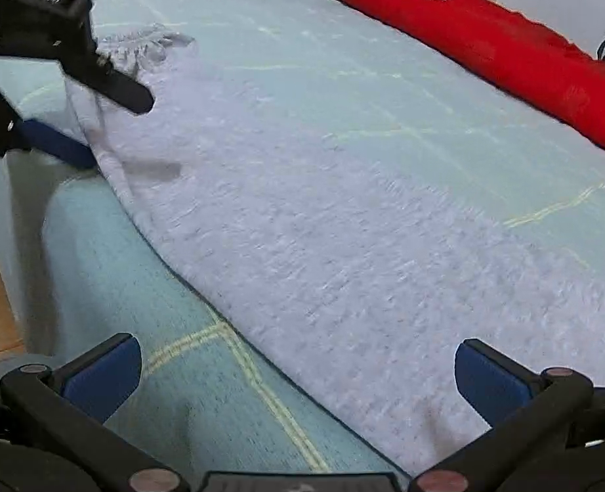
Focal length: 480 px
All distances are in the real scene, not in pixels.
Question: Work out how far pixel (479, 303) is from pixel (574, 321). Roughly is fine.
Answer: 81 mm.

Question: Looking at this photo, what's the depth of pixel (546, 43)? Roughly is fine.
Answer: 945 mm.

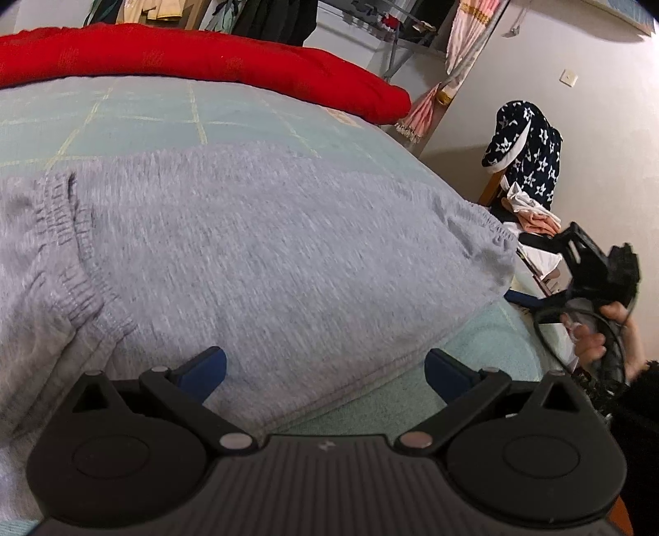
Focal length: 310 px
Question: Work out how far pixel (370, 59) is from pixel (103, 156). Roughly is fine.
Answer: 2996 mm.

Question: Looking at this photo, what's the depth of pixel (370, 59)? Roughly is fine.
Answer: 2399 mm.

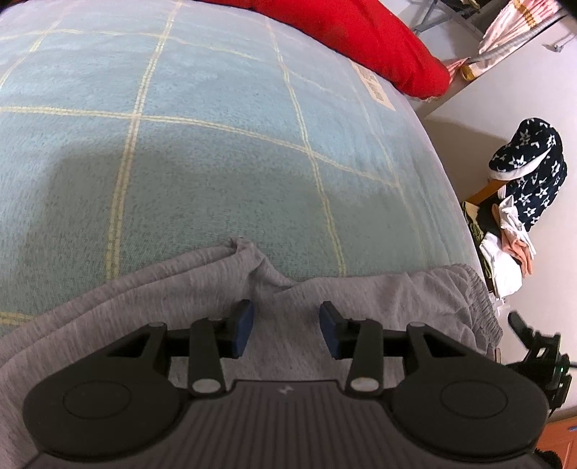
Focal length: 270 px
Question: Work out how far pixel (427, 105) is from pixel (185, 114). Roughly is fine.
Answer: 1854 mm.

Question: Looking at this photo, what's the depth of pixel (207, 190)? Roughly is fine.
Answer: 175 mm.

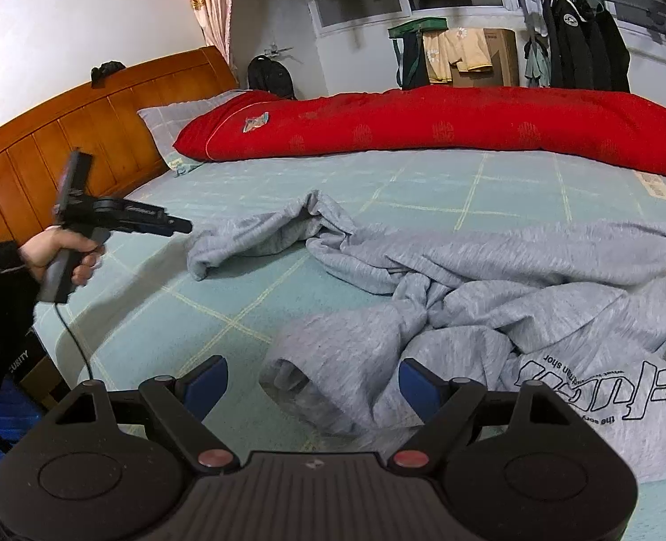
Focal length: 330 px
Question: Work out how far pixel (397, 263) is from pixel (245, 56). Roughly is fine.
Answer: 2128 mm.

Question: Looking at this photo, what's the depth of pixel (153, 174)? Roughly is fine.
Answer: 1315 mm.

